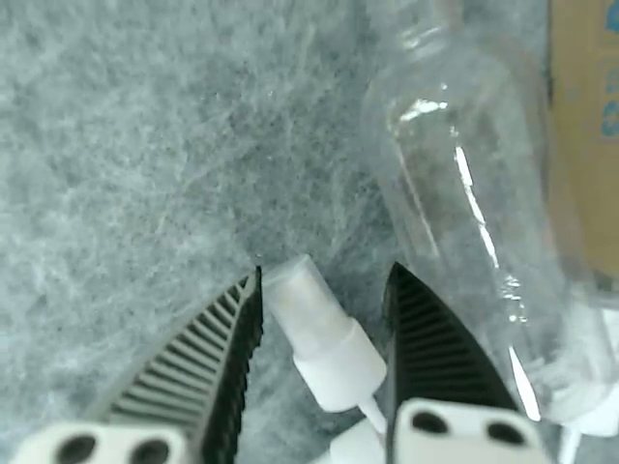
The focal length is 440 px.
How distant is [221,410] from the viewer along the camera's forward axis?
8.5 centimetres

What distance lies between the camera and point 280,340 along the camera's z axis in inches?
5.30

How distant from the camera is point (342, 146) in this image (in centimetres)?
12.1

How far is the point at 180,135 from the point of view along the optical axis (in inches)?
4.75

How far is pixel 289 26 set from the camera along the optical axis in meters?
0.114

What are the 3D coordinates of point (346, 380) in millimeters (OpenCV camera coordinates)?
(10, 37, 113)

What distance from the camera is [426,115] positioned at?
117mm

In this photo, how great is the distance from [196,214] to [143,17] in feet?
0.173

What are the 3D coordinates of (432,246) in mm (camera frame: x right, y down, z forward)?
(36, 3, 126)

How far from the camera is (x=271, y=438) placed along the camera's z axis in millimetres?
143

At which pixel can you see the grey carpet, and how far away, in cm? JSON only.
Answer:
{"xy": [126, 146], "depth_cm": 12.1}

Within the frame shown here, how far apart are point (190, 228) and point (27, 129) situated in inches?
2.01

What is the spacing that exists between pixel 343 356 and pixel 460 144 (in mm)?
64

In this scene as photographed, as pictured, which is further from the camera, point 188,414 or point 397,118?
point 397,118

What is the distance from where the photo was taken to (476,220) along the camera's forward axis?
0.123 meters

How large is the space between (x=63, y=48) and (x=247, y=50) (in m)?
0.049

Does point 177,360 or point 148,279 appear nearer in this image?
point 177,360
